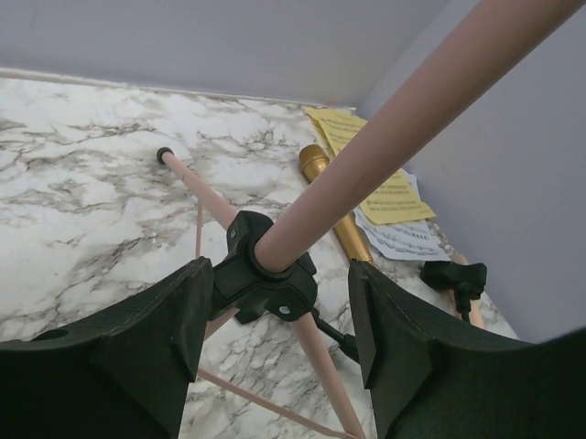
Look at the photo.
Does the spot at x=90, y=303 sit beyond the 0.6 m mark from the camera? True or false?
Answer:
False.
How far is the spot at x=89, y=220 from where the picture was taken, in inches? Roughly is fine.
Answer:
14 in.
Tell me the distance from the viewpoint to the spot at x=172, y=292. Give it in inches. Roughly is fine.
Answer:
4 in.
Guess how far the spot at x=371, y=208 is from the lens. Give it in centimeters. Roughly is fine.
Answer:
65 cm.
